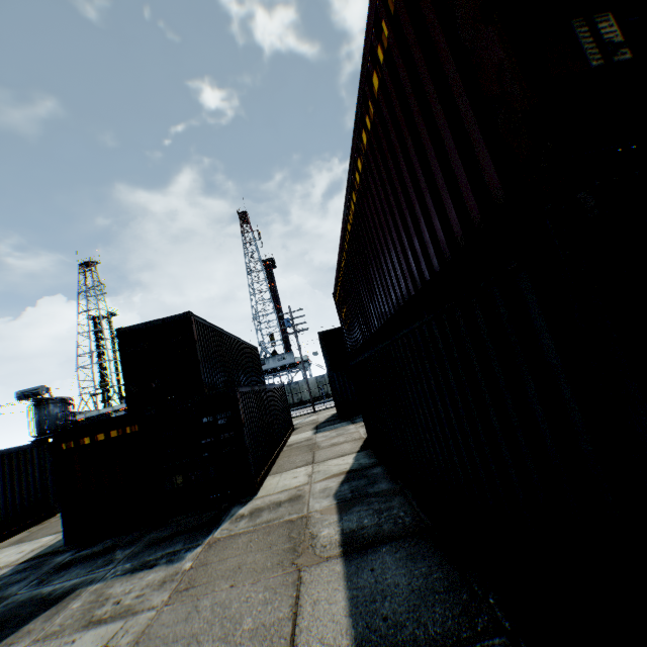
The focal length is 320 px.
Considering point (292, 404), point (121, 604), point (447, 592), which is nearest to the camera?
point (447, 592)

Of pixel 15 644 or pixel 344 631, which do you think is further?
pixel 15 644

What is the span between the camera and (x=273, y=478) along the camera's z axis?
10039 millimetres

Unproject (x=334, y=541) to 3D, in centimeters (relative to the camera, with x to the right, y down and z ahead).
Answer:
(17, 351, 521)

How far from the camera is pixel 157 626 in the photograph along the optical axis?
4199 mm

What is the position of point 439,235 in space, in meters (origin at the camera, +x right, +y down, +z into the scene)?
(1.08, -0.83, 3.03)

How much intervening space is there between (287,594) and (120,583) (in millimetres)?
3591

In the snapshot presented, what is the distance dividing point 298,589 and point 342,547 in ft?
3.21

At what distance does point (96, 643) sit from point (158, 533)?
12.6 ft

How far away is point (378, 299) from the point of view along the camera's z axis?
6.14 m

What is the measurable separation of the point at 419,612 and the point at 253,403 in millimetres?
8648

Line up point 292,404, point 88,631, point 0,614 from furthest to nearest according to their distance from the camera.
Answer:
point 292,404 > point 0,614 > point 88,631

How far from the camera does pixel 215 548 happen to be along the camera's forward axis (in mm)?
6086

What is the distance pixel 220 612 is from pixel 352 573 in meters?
1.75

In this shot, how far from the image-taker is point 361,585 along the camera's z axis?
3955 millimetres

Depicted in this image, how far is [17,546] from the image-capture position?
9.87 m

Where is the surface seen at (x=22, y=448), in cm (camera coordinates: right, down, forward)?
(-1151, 478, 1238)

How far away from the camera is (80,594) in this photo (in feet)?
18.5

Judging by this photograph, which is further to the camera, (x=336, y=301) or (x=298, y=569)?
(x=336, y=301)

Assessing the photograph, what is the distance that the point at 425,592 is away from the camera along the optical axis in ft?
11.7

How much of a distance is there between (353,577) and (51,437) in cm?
2963

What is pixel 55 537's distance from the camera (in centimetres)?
980

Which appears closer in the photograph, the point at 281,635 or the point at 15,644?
the point at 281,635
